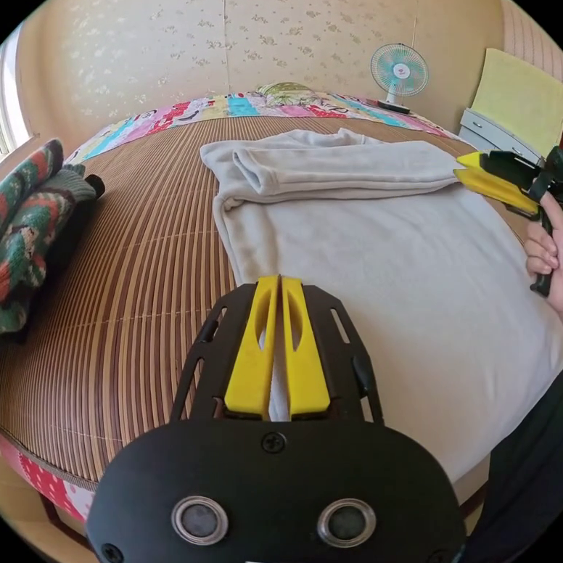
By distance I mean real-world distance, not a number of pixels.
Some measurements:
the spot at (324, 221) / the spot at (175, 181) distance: 26.9 centimetres
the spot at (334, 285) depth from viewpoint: 18.9 centimetres
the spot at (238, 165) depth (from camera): 26.3 centimetres
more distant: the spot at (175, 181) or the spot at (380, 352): the spot at (175, 181)
